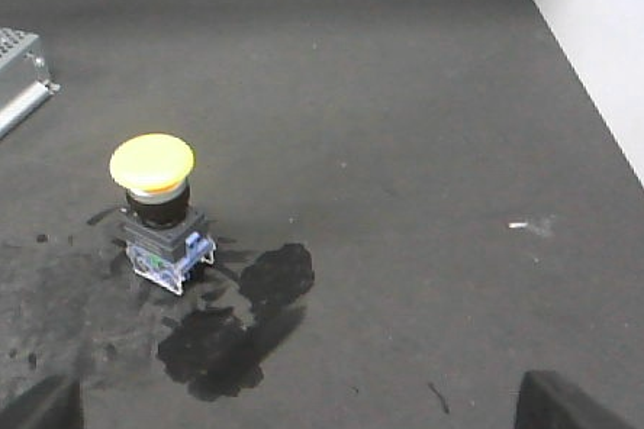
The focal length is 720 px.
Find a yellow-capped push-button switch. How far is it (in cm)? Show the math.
Location: (150, 164)
Endpoints: (110, 163), (193, 163)
Size in pixels = 193 - 110 = 83 px
Actual size ≈ 3.8 cm
Depth = focal length × actual size / size in pixels = 720 × 3.8 / 83 = 33.0 cm
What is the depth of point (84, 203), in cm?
42.8
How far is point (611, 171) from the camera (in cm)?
43.9
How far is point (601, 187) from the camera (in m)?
0.429
